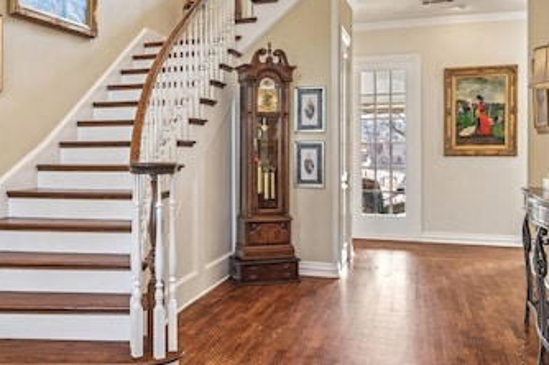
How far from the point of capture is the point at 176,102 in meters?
4.15

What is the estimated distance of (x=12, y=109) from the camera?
3.81 metres

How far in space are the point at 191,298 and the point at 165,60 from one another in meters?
1.82

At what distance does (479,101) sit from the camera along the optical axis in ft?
24.0

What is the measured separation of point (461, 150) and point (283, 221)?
3.31m

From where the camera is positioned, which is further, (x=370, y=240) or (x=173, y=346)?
(x=370, y=240)

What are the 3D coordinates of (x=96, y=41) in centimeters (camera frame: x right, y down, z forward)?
(-161, -127, 486)

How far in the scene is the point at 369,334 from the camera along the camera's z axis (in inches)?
145

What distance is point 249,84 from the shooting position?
5.00 metres

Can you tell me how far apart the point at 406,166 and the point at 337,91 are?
2.56 metres

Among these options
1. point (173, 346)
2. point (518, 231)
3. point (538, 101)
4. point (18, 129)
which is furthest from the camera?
point (518, 231)

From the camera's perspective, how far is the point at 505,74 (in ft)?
23.7

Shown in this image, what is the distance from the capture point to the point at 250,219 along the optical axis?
500 centimetres

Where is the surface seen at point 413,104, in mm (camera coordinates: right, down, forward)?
(1799, -1035, 7521)

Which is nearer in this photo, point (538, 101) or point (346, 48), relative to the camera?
point (538, 101)

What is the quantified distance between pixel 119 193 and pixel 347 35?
134 inches

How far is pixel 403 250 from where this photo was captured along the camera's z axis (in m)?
6.83

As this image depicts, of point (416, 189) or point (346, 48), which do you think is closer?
point (346, 48)

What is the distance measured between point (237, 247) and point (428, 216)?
3.36m

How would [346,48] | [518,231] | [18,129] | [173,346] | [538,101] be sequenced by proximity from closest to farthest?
[173,346] < [18,129] < [538,101] < [346,48] < [518,231]

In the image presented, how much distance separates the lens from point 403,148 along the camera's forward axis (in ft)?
24.8

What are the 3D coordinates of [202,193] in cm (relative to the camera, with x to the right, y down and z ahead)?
(-59, 8, 456)

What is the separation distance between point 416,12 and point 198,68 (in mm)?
3603
